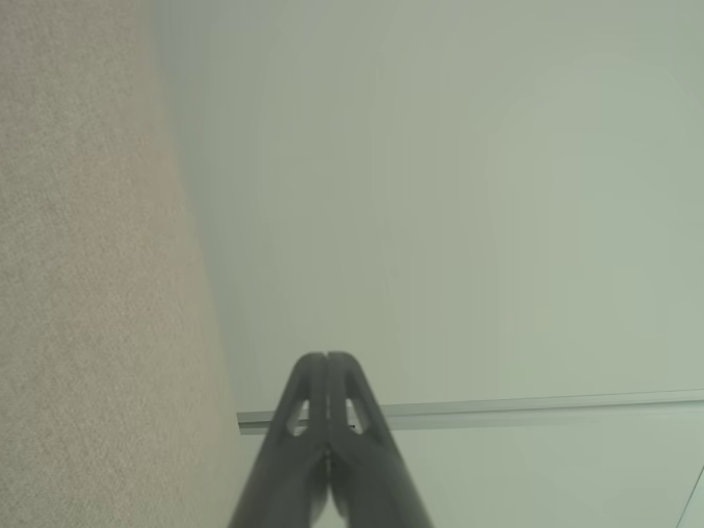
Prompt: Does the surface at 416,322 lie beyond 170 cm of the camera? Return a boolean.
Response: False

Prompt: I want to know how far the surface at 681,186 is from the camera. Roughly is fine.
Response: About 62 cm.

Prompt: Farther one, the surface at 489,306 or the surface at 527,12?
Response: The surface at 489,306.

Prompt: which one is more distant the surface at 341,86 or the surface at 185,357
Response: The surface at 341,86.

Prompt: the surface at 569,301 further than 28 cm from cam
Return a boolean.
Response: True

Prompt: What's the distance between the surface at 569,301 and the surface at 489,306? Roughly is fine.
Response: About 10 cm.

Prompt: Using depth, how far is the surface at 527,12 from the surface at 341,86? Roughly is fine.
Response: About 21 cm.

